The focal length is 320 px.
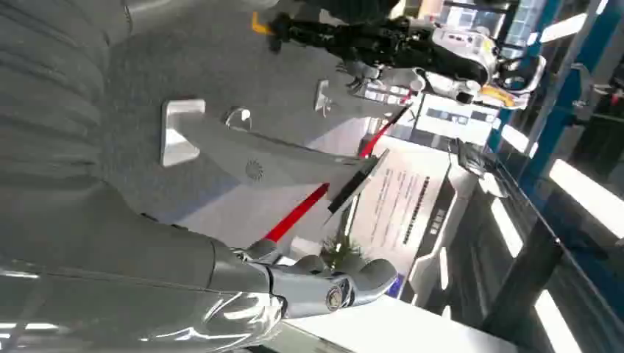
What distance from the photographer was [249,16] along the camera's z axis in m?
1.942

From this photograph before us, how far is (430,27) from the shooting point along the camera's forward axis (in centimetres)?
197.1

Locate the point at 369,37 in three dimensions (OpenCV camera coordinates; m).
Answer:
(0.354, -0.889, 1.985)

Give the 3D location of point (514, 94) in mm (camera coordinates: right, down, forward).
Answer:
(1174, -491, 1833)

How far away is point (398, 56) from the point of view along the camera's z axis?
190.9 centimetres

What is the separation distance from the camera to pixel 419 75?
1.783 m

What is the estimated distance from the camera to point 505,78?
1872mm

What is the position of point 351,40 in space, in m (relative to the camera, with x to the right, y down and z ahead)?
(0.248, -0.880, 2.020)

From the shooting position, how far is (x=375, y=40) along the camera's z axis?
1968mm

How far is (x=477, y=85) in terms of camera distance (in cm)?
174.5

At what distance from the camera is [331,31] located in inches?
84.82

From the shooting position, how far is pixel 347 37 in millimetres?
2048
